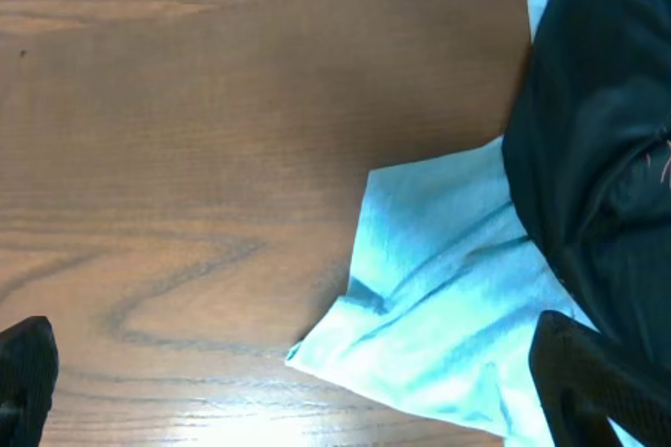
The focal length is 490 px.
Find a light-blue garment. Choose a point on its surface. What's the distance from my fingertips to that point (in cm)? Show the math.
Where the fingertips would meet: pixel (288, 354), depth ≈ 9.5 cm
Light-blue garment: pixel (443, 282), depth ≈ 28.1 cm
Forward = object depth − fingertip depth = 28.1 − 9.5 = 18.6 cm
Right of the fingertips ≈ 9.0 cm
Down from the fingertips ≈ 2.7 cm
Straight-line distance = √(forward² + right² + down²) = √(18.6² + 9.0² + 2.7²) = 20.8 cm
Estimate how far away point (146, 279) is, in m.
0.311
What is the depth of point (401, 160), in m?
0.306
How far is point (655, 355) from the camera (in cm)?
24.0
